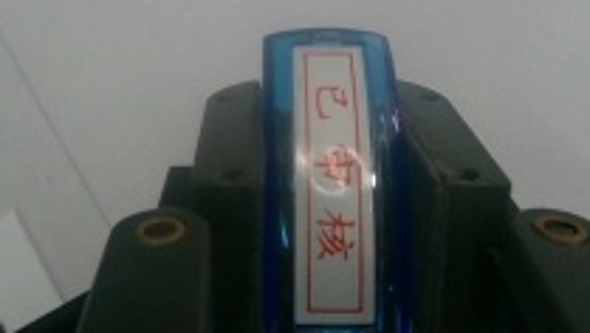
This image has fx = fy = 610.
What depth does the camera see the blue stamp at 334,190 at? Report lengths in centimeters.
8.9
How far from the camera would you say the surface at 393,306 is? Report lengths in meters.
0.090
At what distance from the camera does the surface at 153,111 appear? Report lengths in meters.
0.177
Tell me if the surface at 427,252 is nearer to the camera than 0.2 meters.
Yes
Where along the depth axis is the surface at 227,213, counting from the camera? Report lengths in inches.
3.1
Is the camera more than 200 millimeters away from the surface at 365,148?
No
